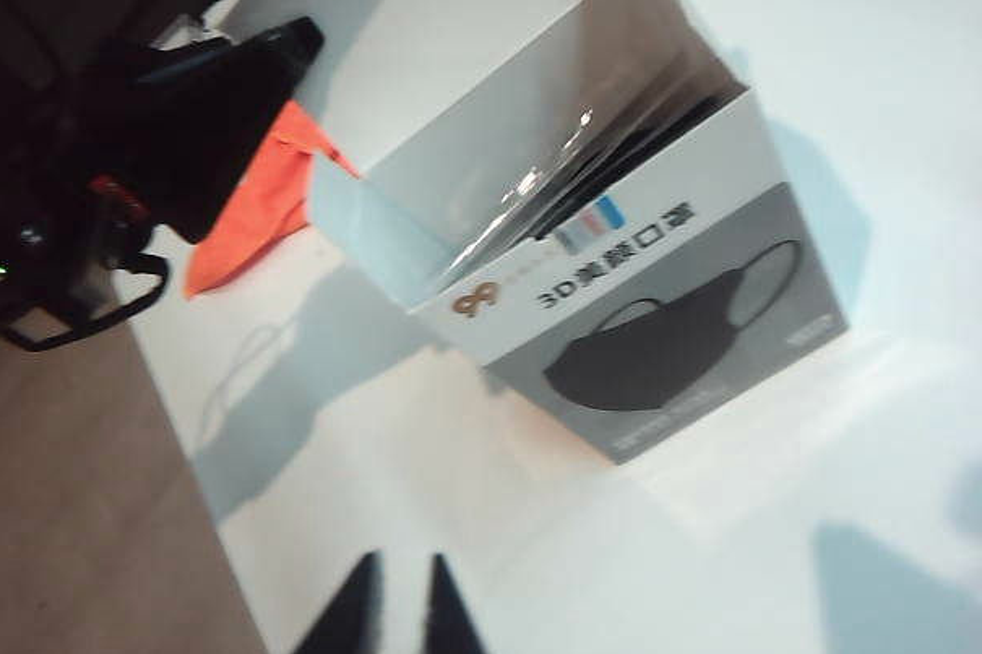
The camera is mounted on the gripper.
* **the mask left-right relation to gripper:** right
